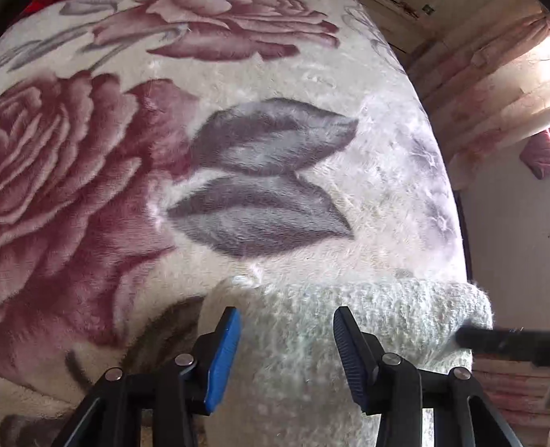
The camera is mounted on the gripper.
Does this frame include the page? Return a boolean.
false

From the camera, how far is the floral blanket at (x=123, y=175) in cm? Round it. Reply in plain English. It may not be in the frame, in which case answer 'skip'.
Somewhere near 23 cm.

